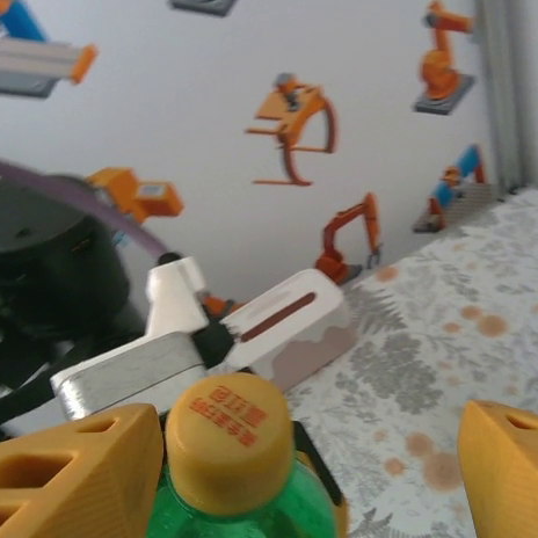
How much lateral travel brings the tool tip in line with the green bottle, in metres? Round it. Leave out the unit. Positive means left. 0.02
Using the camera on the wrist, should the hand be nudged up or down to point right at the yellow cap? down
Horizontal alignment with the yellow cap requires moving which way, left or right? left
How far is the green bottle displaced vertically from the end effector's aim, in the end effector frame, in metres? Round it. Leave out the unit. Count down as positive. 0.02
